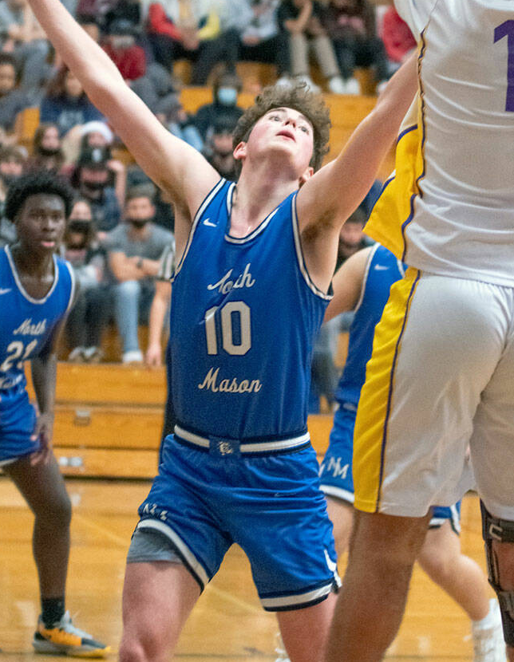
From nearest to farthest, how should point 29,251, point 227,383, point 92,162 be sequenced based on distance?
point 227,383 → point 29,251 → point 92,162

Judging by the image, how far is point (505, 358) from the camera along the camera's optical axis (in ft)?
10.1

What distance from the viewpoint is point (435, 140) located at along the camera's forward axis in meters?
3.12

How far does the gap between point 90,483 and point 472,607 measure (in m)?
5.21

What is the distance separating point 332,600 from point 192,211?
102cm

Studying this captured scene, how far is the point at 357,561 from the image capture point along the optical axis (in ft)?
10.5

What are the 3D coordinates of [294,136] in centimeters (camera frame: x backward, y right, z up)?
(-386, 9, 49)

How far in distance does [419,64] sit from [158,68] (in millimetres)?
10614

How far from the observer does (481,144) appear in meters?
3.06

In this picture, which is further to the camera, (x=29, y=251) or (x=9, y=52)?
(x=9, y=52)

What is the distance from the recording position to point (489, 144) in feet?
10.0

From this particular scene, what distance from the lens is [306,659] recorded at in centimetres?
376

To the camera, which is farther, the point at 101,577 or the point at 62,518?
the point at 101,577

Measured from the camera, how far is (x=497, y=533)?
3.27 meters

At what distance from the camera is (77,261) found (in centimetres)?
1132

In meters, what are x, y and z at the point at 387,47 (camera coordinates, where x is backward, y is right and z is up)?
(-15.43, 1.31, 2.84)

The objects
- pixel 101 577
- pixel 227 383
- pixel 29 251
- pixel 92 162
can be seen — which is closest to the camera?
pixel 227 383

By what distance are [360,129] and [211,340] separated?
0.64m

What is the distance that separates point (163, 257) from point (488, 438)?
8.02m

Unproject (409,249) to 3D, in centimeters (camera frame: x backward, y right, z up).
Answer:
(-317, 31, 17)

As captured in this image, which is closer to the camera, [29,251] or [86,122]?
[29,251]

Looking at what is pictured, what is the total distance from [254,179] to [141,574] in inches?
40.1

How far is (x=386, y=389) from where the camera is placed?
313cm
